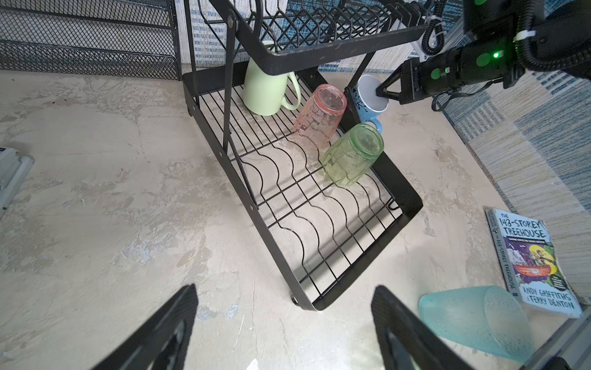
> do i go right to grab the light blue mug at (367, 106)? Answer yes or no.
Yes
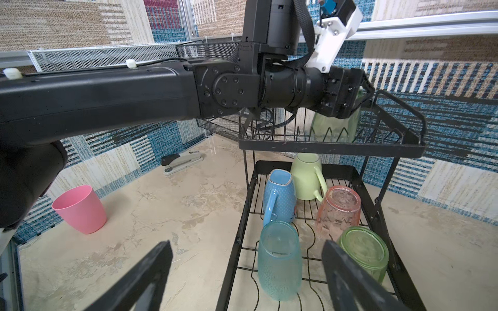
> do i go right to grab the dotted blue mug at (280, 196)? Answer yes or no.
Yes
